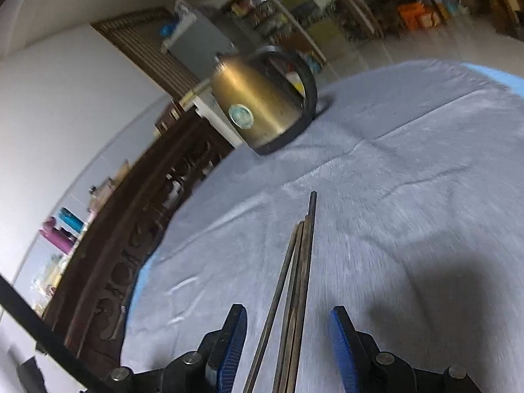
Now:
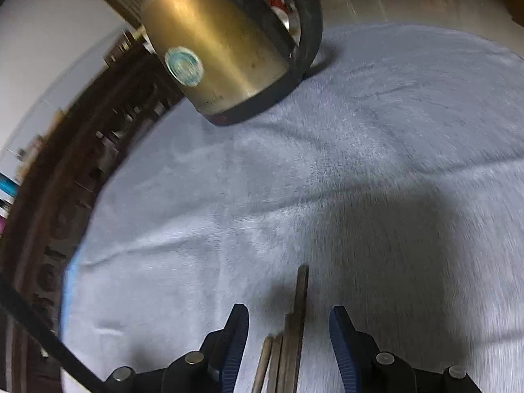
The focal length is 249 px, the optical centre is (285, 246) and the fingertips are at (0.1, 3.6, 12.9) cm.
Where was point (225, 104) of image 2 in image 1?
[267, 138]
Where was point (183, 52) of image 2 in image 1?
[240, 107]
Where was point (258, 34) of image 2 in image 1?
[281, 93]
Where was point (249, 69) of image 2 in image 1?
[279, 115]
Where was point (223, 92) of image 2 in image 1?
[265, 131]
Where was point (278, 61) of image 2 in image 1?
[295, 109]
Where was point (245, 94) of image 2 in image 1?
[278, 131]
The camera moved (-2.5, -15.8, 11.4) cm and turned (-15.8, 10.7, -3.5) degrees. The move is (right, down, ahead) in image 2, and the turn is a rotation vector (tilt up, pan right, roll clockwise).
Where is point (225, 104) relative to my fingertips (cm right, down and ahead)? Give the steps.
Match in image 1: (267, 138)
Lens distortion: too large to triangulate
Depth ~ 24.3 cm
Right of the camera ~ -6.9 cm
Down from the camera ~ -16.1 cm
From the fingertips = (right, down, depth) - fingertips = (-6.9, -16.1, 24.3) - (0.1, 3.6, 12.9) = (-7.0, -19.7, 11.4) cm
Would the fingertips close on that exact spot? no
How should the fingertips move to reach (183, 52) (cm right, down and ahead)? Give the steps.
Match in image 1: (240, 107)
Lens distortion: too large to triangulate
Depth ~ 18.2 cm
Right of the camera ~ -10.6 cm
Down from the camera ~ -20.0 cm
From the fingertips = (right, down, depth) - fingertips = (-10.6, -20.0, 18.2) - (0.1, 3.6, 12.9) = (-10.7, -23.6, 5.3) cm
Would the fingertips close on that exact spot? no
